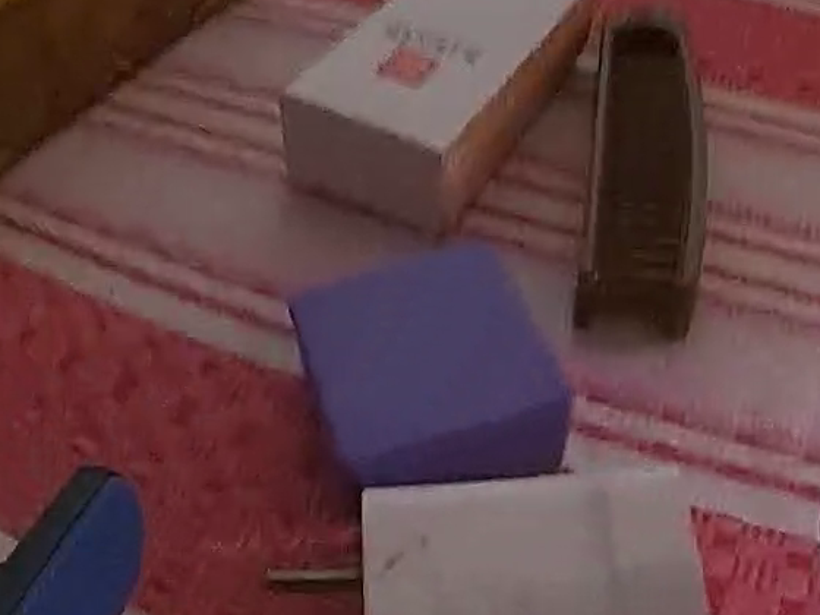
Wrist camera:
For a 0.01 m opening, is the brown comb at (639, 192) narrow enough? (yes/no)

no

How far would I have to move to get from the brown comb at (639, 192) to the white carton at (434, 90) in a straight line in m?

0.047

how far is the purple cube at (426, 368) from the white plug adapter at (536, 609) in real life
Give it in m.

0.044

